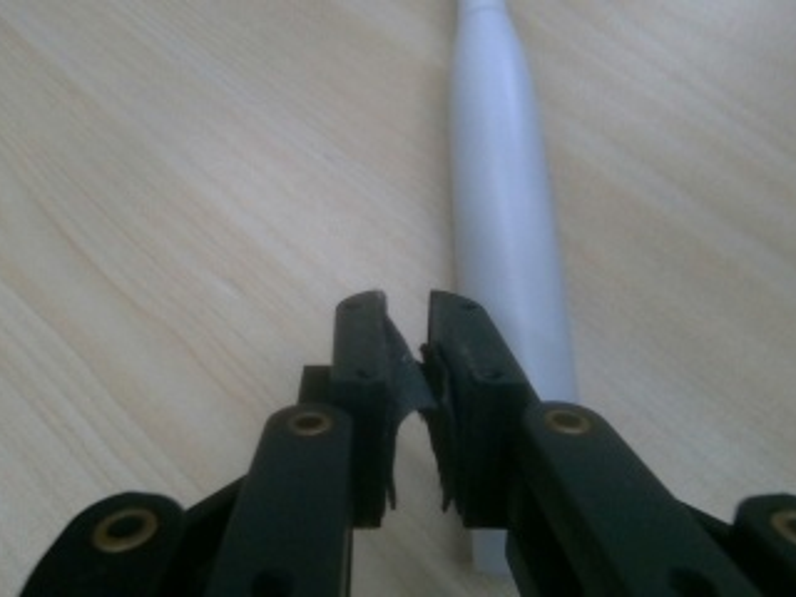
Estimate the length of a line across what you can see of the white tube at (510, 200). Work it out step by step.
Actual size ≈ 2.4 cm
Endpoints: (453, 207), (547, 196)
Size in the image = sqrt((547 - 453)^2 + (207 - 196)^2) = 95 px
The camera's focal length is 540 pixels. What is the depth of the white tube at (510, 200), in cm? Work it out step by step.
Distance = focal length * actual size / size in the image = 540 * 2.4 / 95 = 13.6 cm
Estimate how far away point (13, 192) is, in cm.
16.8
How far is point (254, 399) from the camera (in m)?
0.143
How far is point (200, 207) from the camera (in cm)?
16.2
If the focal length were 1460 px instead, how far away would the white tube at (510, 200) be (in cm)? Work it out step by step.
Distance = focal length * actual size / size in the image = 1460 * 2.4 / 95 = 36.9 cm
